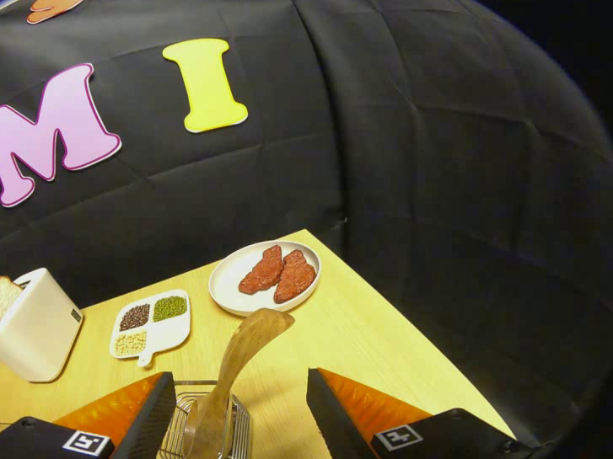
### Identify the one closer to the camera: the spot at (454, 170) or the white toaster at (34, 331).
The white toaster at (34, 331)

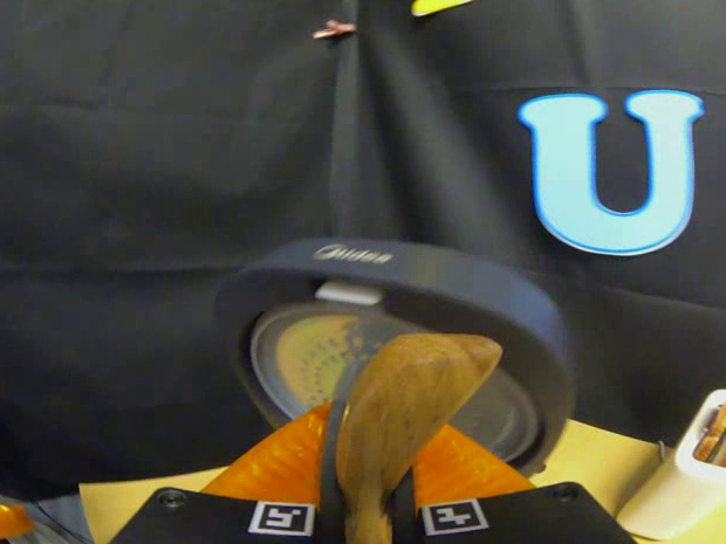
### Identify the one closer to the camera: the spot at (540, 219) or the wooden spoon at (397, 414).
The wooden spoon at (397, 414)

